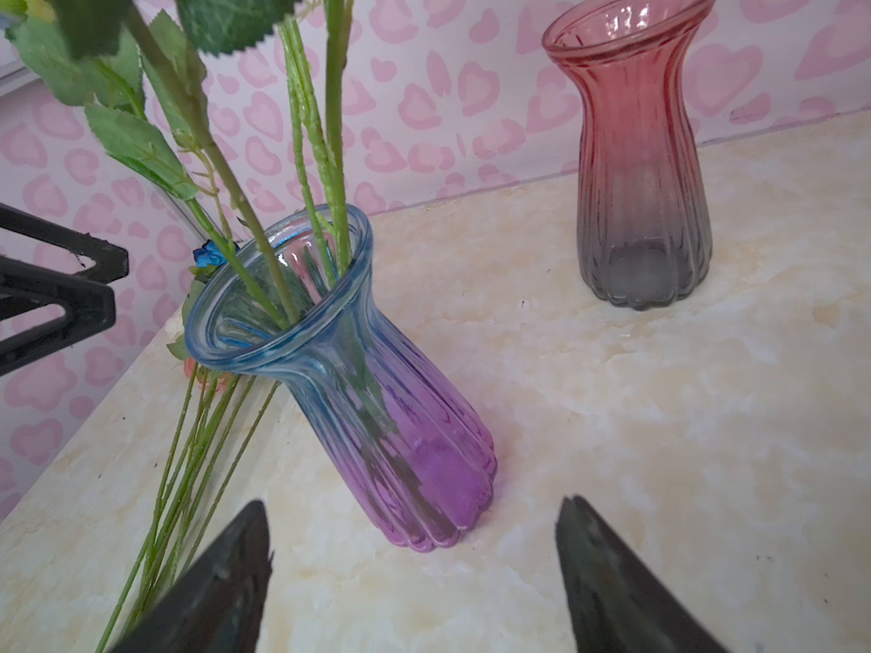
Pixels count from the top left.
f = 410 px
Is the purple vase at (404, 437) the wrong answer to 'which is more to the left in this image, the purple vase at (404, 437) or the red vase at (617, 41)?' No.
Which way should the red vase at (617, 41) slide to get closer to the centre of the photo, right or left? Left.
